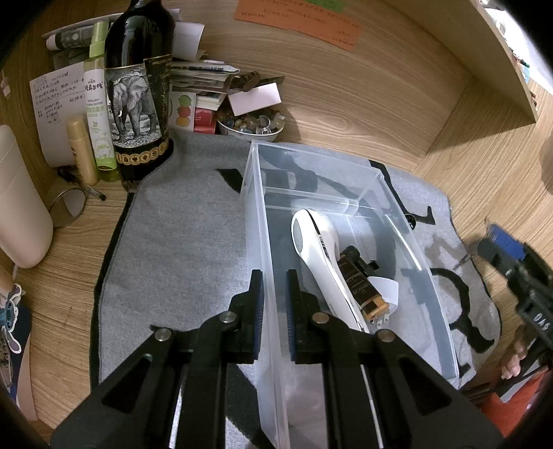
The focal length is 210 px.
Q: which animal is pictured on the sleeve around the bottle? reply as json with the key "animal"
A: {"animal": "elephant"}
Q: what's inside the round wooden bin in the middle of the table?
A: the bin is clear and rectangular, holding a long white object and other items
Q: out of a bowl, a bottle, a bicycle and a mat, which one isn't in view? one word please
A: bicycle
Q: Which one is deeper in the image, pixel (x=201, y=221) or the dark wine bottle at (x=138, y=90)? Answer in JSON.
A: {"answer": "pixel (x=201, y=221)"}
